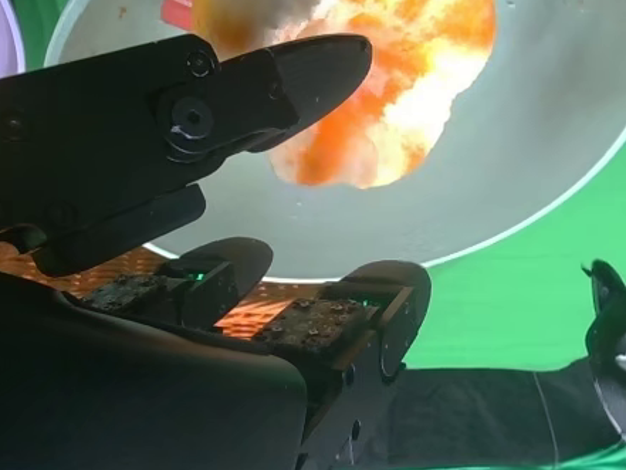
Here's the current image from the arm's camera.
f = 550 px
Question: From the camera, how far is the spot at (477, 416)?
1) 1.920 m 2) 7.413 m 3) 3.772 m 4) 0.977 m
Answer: 4

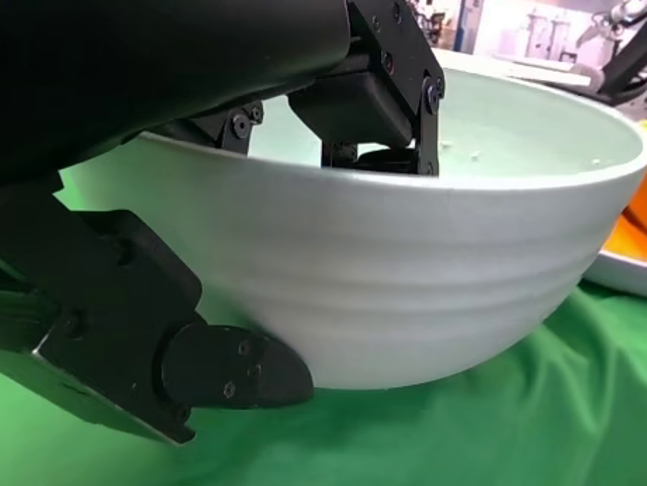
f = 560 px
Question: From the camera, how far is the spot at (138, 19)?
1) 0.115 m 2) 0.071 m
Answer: 2

